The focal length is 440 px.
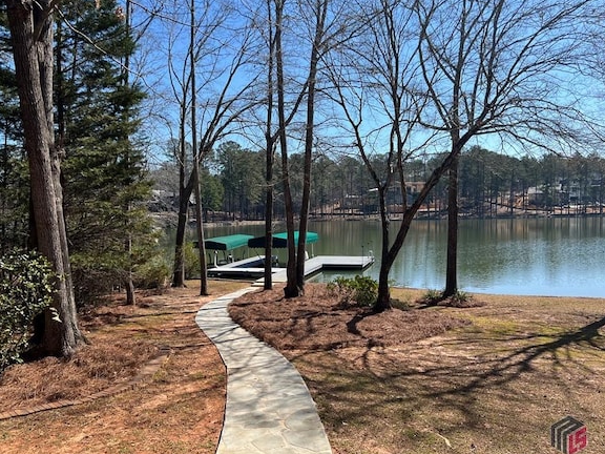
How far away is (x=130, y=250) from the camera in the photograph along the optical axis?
8.71m

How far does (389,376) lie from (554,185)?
75.5 meters

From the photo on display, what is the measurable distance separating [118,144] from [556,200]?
7513 cm

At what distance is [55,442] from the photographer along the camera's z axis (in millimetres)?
3200

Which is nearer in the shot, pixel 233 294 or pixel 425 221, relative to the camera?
pixel 233 294

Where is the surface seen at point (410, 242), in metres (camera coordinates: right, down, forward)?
(8.22, 1.17, 33.72)

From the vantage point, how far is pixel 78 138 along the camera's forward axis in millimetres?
7555

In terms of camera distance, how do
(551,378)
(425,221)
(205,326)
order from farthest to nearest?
(425,221), (205,326), (551,378)

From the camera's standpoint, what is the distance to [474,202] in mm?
70591

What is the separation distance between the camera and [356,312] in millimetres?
8091

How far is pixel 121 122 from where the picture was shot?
8064 mm

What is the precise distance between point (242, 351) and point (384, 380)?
82.4 inches

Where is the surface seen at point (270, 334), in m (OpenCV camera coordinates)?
(-0.48, 1.62, 6.62)

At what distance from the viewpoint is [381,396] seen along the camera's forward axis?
13.3ft

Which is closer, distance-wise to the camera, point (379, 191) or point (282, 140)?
point (379, 191)

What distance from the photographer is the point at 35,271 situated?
174 inches

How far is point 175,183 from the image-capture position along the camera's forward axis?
2172 centimetres

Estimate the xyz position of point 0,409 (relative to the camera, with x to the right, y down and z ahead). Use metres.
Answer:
(-2.55, 1.54, 3.70)

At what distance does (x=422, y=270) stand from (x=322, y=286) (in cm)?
956

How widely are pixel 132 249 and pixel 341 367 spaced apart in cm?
557

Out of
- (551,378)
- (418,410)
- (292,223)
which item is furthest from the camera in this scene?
(292,223)

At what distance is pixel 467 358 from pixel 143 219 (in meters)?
6.21

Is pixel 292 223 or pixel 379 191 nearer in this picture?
pixel 379 191
